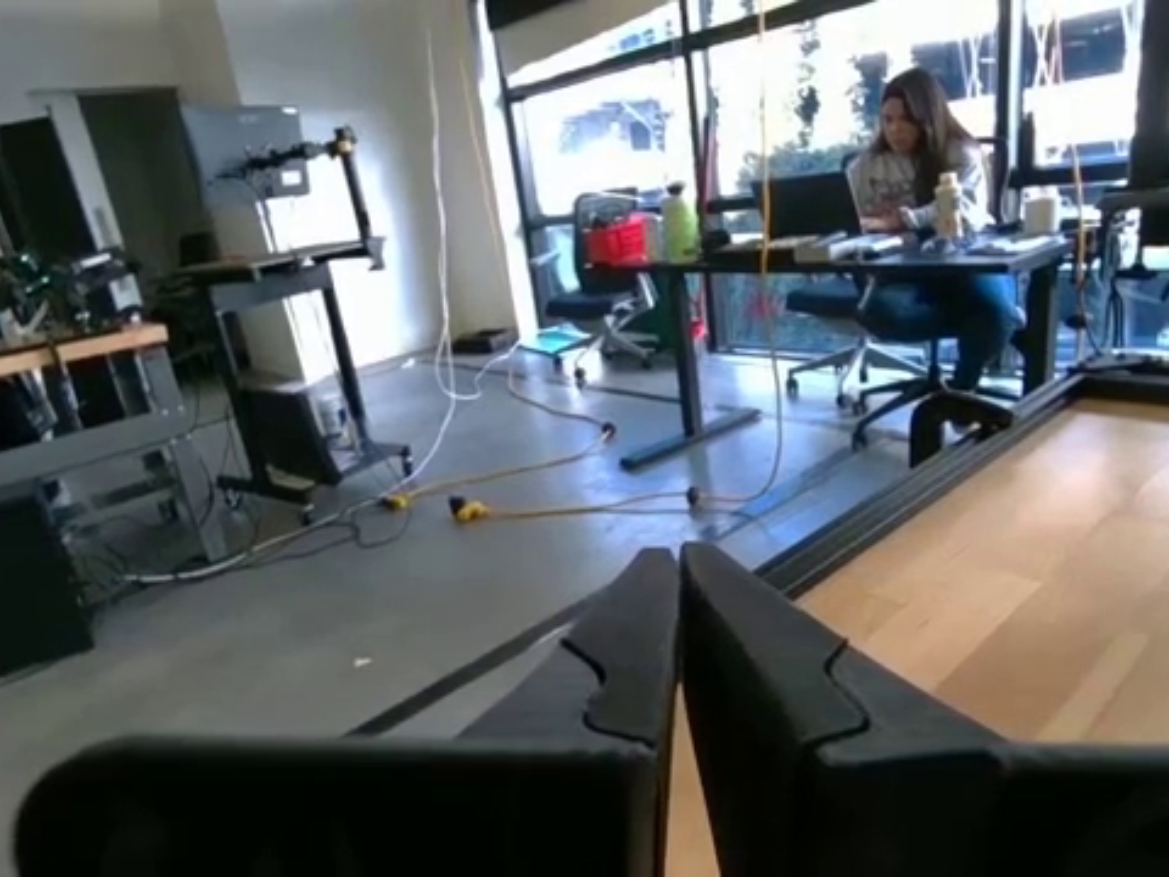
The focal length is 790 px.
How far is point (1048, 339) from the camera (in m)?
2.145
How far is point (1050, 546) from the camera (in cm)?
49.2
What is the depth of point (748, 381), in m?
3.724
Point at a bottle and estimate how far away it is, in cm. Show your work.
Location: (680, 227)
Endpoints: (680, 183), (680, 261)
Apparent size = 261 - 183 = 78 px
True size: about 25.4 cm
Distance = focal length * true size / apparent size = 790 * 25.4 / 78 = 257.3 cm
